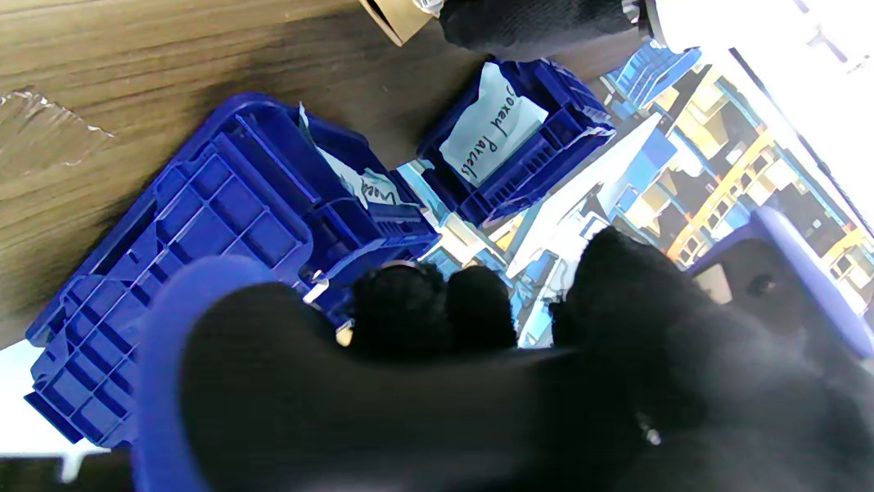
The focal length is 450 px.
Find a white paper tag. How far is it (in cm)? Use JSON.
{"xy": [503, 117], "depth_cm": 54.4}
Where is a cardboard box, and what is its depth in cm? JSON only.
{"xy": [405, 23], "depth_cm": 31.1}
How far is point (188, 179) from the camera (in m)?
0.273
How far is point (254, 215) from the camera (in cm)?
27.6
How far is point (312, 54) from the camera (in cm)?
33.3
